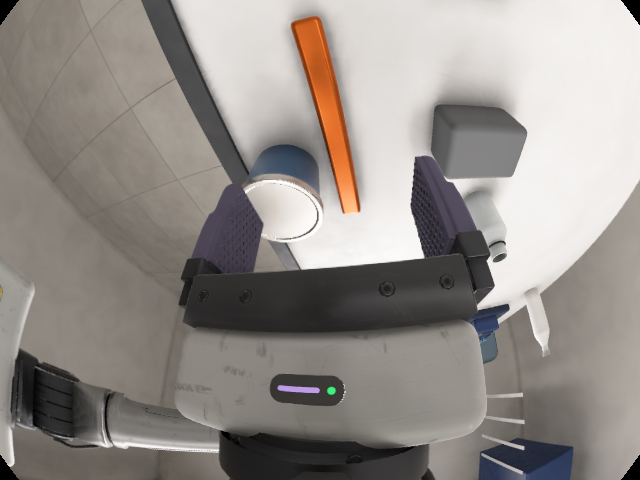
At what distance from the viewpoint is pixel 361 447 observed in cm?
3.9

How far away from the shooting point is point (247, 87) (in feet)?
0.65

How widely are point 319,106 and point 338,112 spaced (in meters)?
0.02

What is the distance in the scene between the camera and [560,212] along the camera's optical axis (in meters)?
0.31

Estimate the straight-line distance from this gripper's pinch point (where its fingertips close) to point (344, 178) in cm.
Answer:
16.0

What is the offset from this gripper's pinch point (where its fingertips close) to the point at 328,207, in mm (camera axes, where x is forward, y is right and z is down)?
(219, 8, -22)

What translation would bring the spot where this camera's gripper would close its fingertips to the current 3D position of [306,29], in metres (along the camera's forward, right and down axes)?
(0.011, -0.017, -0.153)

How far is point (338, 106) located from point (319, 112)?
2.0 cm

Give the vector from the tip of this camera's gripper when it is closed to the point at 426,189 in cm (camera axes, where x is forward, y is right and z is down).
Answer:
(-3.4, 4.3, 0.4)

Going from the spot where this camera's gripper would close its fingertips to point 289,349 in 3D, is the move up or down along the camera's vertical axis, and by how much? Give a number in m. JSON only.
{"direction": "down", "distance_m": 0.056}

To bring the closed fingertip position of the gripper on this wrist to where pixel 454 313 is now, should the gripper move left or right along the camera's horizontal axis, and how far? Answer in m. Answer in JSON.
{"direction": "right", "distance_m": 0.031}

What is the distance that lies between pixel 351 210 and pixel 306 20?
0.807 feet

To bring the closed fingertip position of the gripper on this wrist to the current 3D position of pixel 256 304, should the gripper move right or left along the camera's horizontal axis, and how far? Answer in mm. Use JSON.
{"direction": "left", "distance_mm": 25}

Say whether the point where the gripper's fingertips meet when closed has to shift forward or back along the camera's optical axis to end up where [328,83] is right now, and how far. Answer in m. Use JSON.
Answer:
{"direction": "forward", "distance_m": 0.055}

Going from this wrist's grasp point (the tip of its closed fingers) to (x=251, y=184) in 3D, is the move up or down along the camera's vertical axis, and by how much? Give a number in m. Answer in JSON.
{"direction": "up", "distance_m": 0.027}

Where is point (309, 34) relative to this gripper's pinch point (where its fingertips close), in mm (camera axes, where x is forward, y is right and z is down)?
(15, -14, -150)

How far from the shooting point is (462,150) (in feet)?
0.61

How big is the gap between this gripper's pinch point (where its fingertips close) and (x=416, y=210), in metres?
0.05

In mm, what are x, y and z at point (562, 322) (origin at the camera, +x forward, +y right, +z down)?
(1099, 2063, 702)

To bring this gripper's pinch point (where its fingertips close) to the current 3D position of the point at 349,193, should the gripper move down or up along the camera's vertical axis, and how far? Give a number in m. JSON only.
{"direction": "up", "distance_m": 0.035}
